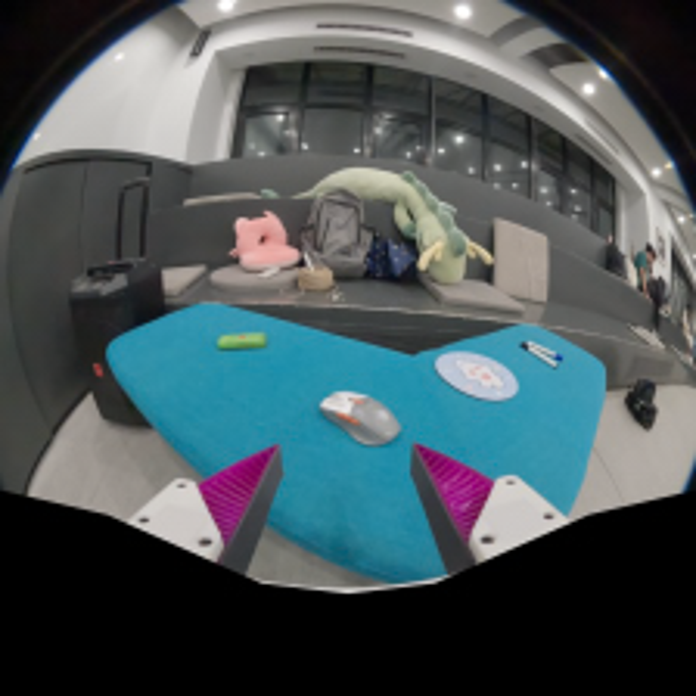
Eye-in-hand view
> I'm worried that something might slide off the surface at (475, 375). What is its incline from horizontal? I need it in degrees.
1°.
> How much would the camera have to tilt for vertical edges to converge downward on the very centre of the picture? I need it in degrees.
64°.
